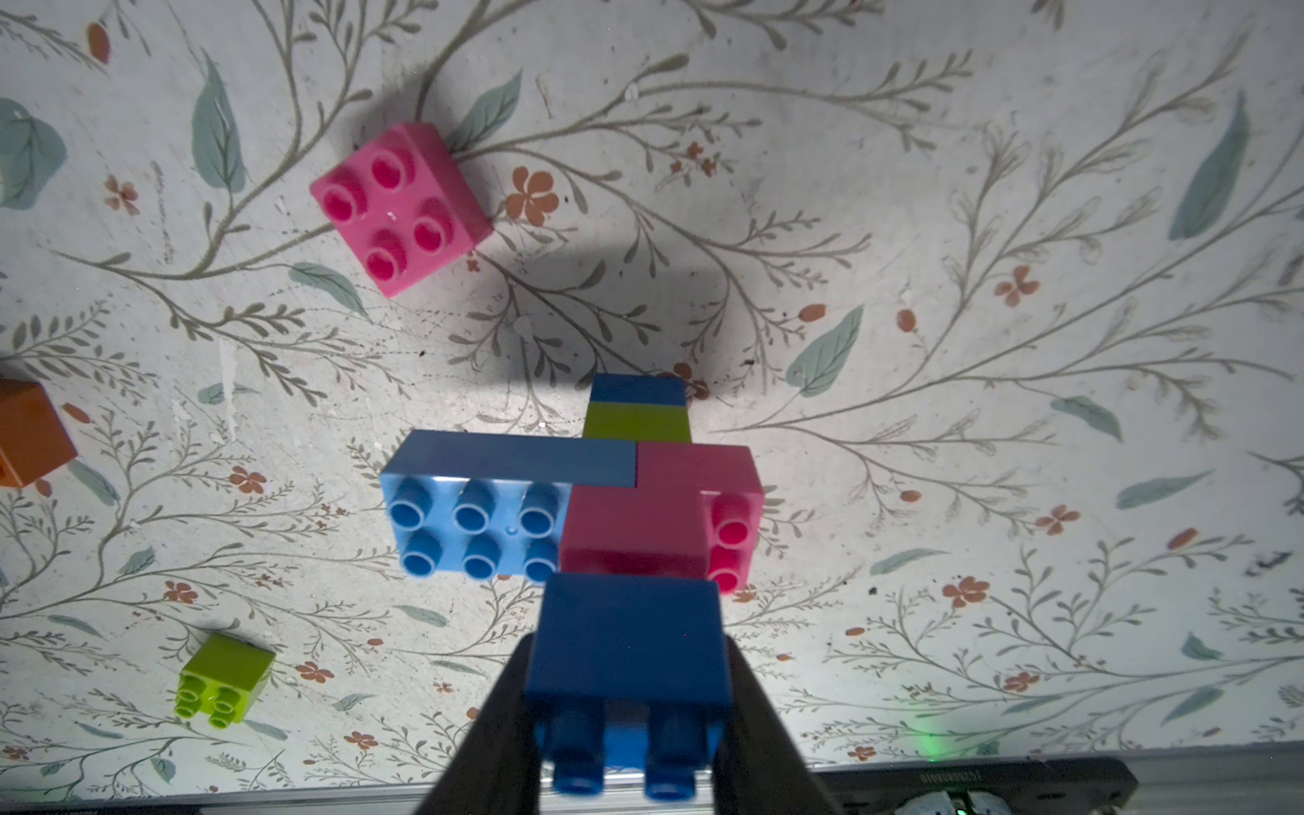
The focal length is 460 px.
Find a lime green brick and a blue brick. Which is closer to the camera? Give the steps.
Lime green brick: pixel (224, 674), depth ~ 22.3 cm
Blue brick: pixel (627, 683), depth ~ 7.1 cm
Depths: 7.1 < 22.3
Answer: blue brick
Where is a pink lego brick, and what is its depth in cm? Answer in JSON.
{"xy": [396, 199], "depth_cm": 11.9}
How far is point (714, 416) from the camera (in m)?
0.169
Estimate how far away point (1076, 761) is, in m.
0.266
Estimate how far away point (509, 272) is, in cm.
14.7
